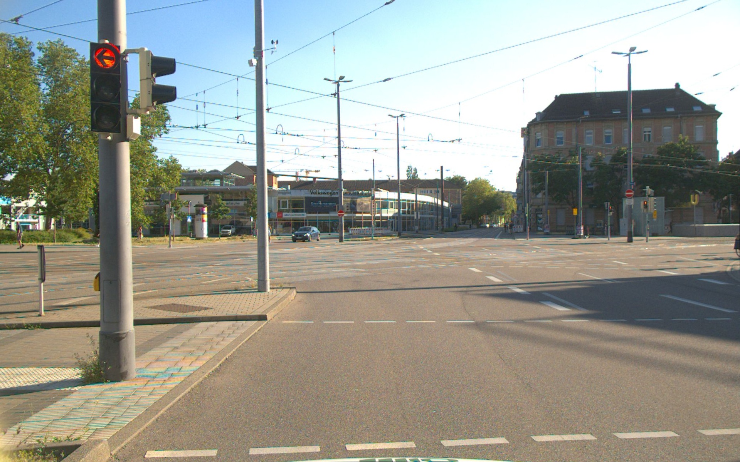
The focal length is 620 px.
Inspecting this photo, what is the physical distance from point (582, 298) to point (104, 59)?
1146 centimetres

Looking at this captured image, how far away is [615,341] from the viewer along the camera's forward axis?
8.84 m

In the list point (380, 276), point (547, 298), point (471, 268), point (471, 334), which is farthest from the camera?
point (471, 268)

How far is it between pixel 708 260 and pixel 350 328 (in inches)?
893

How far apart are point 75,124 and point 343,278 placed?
59.6 metres

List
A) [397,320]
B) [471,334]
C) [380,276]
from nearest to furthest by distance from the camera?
[471,334] < [397,320] < [380,276]

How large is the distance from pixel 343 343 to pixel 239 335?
60.0 inches

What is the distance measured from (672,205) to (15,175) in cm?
7669

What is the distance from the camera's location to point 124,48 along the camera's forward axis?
20.3 ft

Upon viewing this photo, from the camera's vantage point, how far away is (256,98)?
13493 millimetres

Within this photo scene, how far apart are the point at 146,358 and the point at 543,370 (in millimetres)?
4565

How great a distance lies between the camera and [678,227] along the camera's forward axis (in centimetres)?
7052

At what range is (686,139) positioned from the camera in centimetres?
7885

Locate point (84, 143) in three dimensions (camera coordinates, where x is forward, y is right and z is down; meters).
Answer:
(62.04, -29.10, -8.02)

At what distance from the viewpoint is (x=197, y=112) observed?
1005 inches

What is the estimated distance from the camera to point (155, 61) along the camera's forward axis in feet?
20.2

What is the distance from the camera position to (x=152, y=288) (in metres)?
15.7

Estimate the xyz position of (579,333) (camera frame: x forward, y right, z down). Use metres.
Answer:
(9.48, 3.09, 1.54)

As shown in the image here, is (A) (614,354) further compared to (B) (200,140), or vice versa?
(B) (200,140)

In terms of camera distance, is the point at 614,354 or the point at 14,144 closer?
the point at 614,354

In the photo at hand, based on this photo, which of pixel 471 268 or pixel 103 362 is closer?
pixel 103 362

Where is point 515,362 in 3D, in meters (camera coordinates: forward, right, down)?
(7.32, 1.64, 1.51)

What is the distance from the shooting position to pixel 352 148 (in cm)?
3220
